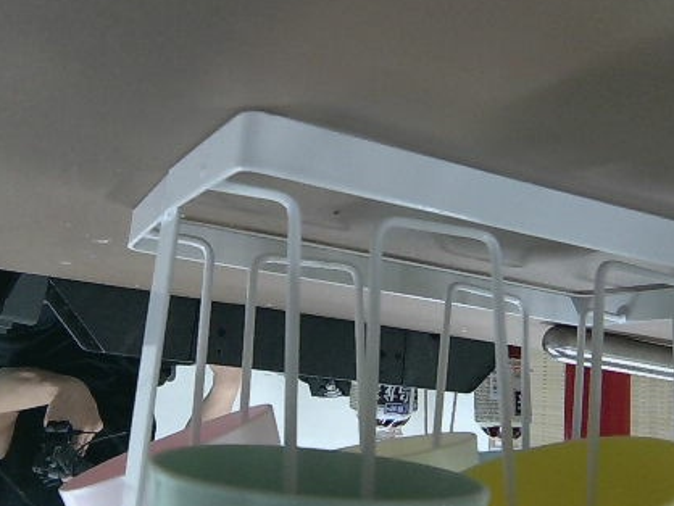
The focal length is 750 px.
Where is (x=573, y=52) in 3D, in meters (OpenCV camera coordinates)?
(0.041, -0.035, 0.130)

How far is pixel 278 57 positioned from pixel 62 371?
153.6 cm

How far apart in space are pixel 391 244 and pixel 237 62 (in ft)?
0.512

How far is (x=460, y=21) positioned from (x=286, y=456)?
0.119m

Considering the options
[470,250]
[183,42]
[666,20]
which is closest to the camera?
[666,20]

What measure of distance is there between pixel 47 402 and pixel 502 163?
1482 mm

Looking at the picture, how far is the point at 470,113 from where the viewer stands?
16.1 cm

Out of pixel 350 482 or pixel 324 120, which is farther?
pixel 350 482

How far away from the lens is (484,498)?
0.166 metres

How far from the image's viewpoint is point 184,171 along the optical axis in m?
0.210

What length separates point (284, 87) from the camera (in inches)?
6.18

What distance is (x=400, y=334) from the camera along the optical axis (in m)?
0.629

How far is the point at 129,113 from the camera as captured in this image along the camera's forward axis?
181 millimetres

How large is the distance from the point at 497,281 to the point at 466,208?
54 millimetres

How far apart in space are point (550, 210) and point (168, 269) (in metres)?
0.111

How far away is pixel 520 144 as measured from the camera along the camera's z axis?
0.177m

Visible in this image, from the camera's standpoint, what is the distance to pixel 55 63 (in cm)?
15.5

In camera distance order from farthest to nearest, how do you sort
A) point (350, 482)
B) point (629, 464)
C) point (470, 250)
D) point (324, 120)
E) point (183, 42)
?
point (470, 250) → point (629, 464) → point (350, 482) → point (324, 120) → point (183, 42)

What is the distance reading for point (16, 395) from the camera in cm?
148.3

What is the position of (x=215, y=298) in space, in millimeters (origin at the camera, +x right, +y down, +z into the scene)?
(-87, 33, 538)

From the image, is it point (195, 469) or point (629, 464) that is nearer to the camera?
point (195, 469)

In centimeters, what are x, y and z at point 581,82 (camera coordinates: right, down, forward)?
(4.6, -3.2, 14.1)

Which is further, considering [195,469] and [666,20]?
[195,469]
